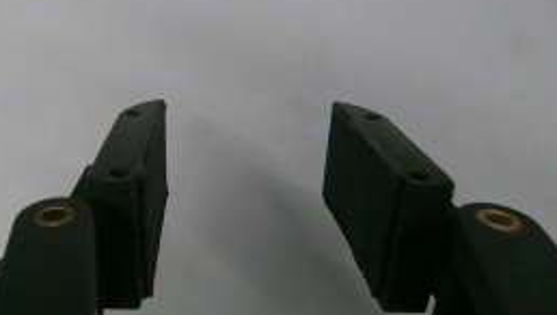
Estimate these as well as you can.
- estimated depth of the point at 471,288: 66 mm
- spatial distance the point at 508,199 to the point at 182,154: 86 mm
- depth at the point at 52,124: 130 mm
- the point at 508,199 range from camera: 132 mm
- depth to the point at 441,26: 149 mm
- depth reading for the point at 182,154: 130 mm
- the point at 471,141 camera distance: 137 mm
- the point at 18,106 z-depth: 132 mm
